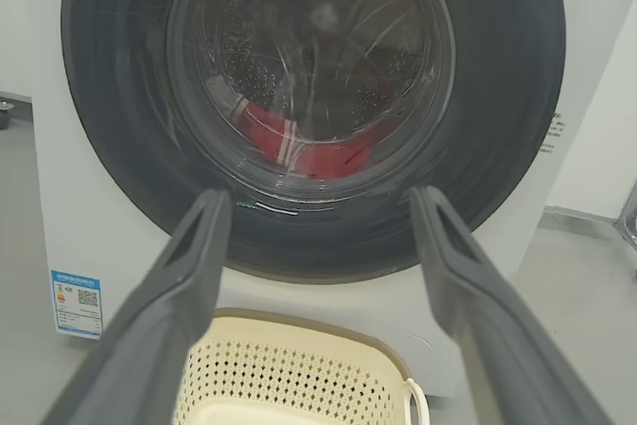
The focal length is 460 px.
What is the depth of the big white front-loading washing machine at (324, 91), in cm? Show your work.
Real span ~ 57.4 cm
Edges: (34, 91), (593, 91)
Span in pixels = 593 - 34 = 559 px
Distance = focal length * real span / span in pixels = 460 * 57.4 / 559 = 47.2 cm
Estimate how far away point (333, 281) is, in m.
0.515
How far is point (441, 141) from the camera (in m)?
0.478
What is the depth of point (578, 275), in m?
1.078
